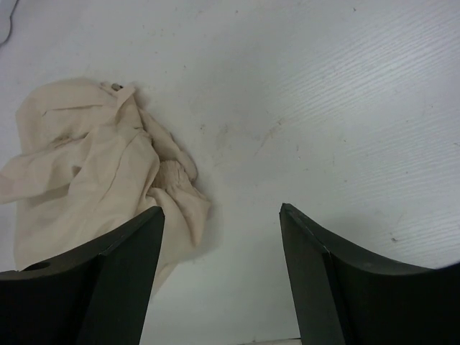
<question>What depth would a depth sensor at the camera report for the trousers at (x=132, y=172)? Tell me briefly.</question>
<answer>About 31.6 centimeters.</answer>
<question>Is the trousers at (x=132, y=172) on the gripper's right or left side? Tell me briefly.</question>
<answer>Left!</answer>
